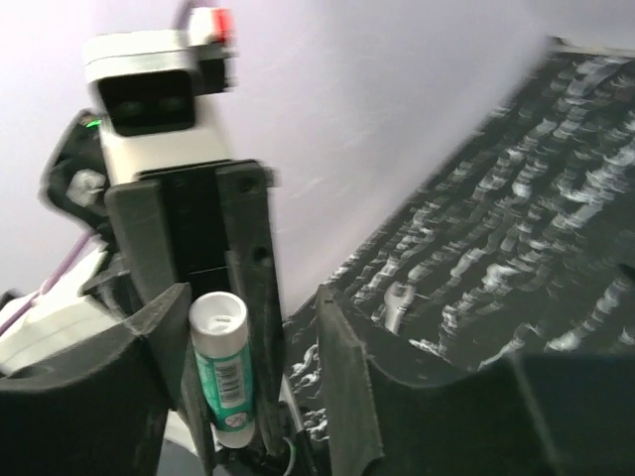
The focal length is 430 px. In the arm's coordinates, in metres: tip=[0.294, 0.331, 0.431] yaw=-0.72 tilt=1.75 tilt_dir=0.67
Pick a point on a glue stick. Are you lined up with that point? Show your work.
Glue stick: pixel (217, 309)
Where the gripper would land if it went straight down: (252, 293)
Gap right in the image ~ -0.011 m
Gap up in the image ~ -0.006 m
Image right, in the arm's axes = (cos(yaw), sin(yaw)) = (cos(-0.72), sin(-0.72)) = (0.752, -0.659)
Image up, in the arm's axes = (-sin(yaw), cos(yaw)) = (0.659, 0.752)
Move = gap right * image right + gap up * image up = -0.011 * (0.752, -0.659) + (-0.006) * (0.659, 0.752) = (-0.012, 0.003) m
New position = tip + move = (0.294, 0.331) + (-0.012, 0.003) = (0.282, 0.334) m
Length of the move = sqrt((-0.012)**2 + 0.003**2) = 0.012 m
Lined up (within 0.02 m)? 0.012 < 0.02, so yes
